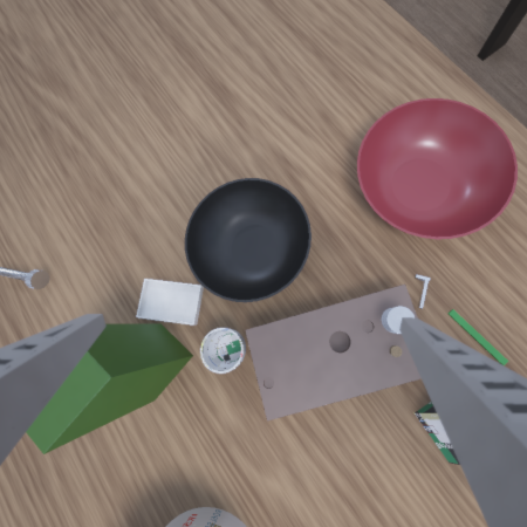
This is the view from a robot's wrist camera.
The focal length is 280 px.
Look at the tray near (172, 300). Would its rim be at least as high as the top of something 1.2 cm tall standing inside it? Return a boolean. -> false
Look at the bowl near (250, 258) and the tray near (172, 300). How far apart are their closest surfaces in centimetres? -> 2.6
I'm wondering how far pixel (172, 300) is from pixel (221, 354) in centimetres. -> 10.5
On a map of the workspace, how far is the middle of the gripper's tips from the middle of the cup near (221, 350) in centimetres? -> 10.2
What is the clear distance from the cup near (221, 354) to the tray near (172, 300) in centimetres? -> 3.3
